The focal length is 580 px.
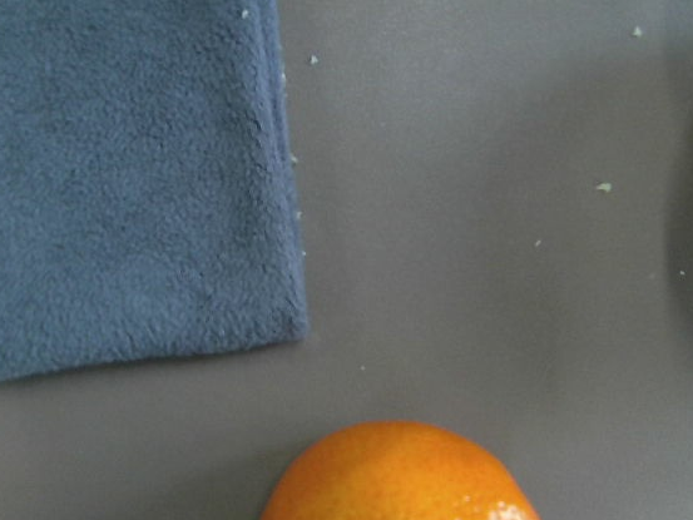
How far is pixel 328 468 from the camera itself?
137 millimetres

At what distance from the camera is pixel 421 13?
0.599ft

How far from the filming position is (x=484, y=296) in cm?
18.0

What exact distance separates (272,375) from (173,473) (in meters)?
0.040

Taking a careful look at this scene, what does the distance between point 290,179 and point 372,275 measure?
3.8 cm

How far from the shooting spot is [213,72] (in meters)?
0.165

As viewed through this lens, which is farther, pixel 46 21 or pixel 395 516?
pixel 46 21

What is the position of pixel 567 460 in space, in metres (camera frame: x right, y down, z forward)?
(0.067, 0.061, 0.180)

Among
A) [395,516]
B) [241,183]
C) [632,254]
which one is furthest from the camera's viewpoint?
[632,254]

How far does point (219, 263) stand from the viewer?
0.163 meters

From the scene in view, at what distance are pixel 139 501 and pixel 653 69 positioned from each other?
207 millimetres

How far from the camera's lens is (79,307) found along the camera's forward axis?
0.523 feet

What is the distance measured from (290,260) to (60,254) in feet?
0.213

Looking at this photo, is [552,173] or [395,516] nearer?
[395,516]

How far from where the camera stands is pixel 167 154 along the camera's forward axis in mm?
165

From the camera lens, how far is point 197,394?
17.1 centimetres

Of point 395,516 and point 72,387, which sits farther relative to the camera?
point 72,387

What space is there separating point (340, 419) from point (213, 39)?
0.117 metres

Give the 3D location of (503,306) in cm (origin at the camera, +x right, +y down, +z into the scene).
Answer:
(4.8, 1.4, 18.0)

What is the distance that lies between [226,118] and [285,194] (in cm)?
2.8

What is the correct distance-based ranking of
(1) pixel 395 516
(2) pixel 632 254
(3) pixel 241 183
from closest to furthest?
(1) pixel 395 516 < (3) pixel 241 183 < (2) pixel 632 254

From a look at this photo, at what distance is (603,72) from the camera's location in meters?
0.186

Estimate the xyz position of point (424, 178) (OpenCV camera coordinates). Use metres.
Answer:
(0.024, -0.025, 0.180)
